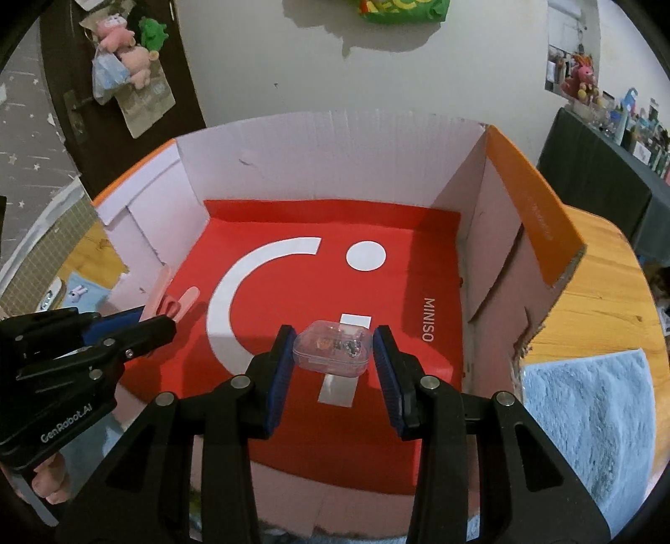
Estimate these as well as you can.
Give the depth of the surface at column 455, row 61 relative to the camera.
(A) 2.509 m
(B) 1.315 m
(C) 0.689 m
C
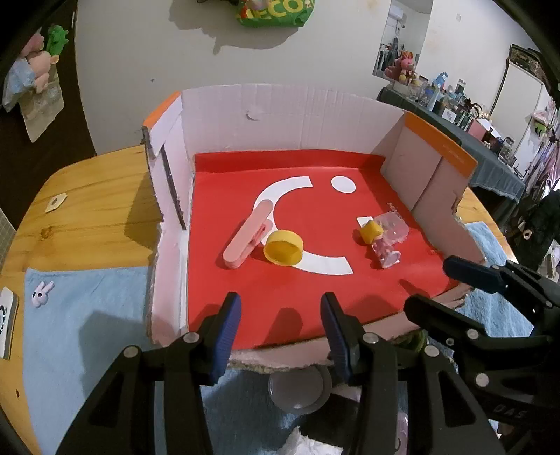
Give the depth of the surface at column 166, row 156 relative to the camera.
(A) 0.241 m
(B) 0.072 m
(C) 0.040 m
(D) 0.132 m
D
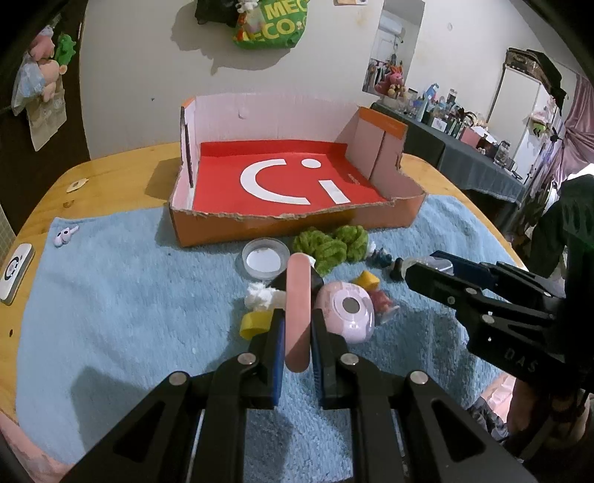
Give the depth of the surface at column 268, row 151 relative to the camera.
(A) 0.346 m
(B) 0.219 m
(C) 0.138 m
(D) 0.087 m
A
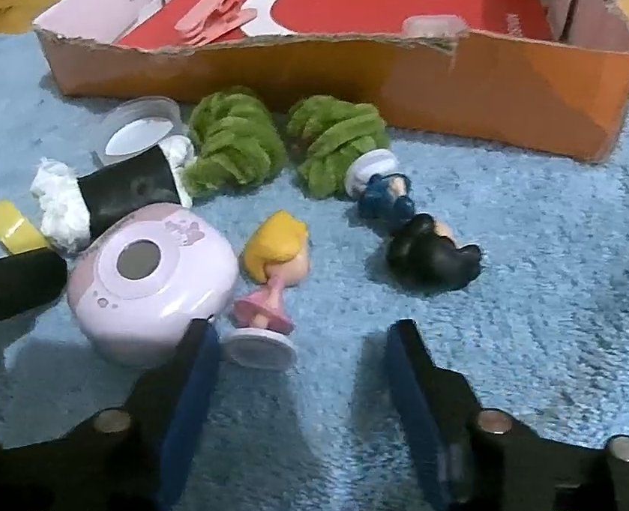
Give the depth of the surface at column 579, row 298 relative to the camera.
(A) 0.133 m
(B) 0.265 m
A
